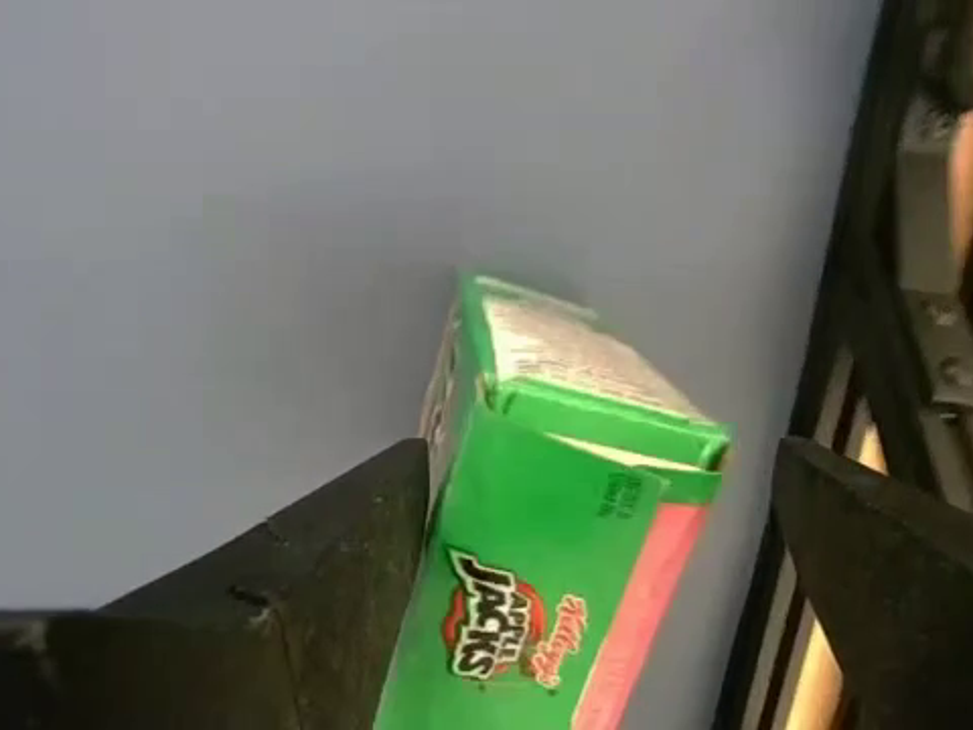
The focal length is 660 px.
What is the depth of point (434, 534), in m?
0.098
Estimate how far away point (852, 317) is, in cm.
19.6
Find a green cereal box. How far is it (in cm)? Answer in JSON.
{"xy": [574, 453], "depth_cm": 9.4}
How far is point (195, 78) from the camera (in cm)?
18.2
